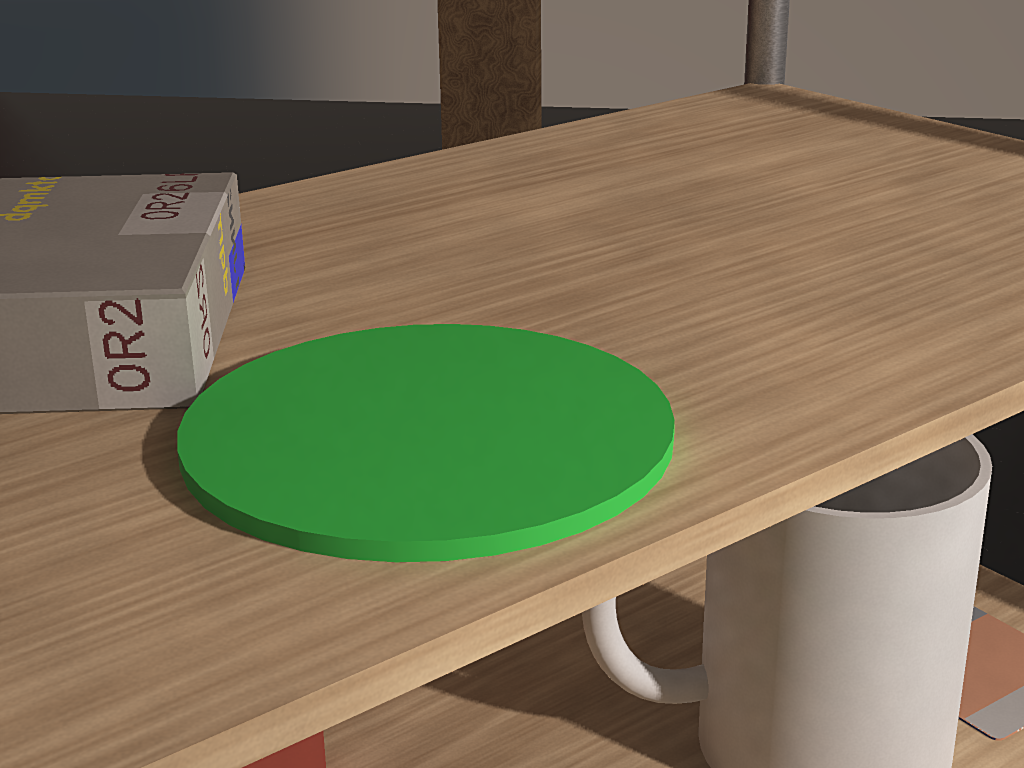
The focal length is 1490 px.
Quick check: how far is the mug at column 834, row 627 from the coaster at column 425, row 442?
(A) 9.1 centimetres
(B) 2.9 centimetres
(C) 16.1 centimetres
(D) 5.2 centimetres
C
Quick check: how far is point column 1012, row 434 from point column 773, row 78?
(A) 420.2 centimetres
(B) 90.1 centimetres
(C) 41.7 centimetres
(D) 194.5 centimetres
D
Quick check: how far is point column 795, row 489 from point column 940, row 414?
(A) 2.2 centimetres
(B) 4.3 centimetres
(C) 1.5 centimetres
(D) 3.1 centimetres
B
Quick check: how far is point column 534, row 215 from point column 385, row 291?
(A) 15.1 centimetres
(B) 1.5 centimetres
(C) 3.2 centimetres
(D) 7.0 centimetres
D
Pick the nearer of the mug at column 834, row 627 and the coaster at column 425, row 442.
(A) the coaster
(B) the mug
A
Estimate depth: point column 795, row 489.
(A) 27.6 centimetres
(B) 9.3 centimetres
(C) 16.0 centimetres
A
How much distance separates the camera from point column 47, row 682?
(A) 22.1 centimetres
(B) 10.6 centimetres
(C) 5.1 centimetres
A
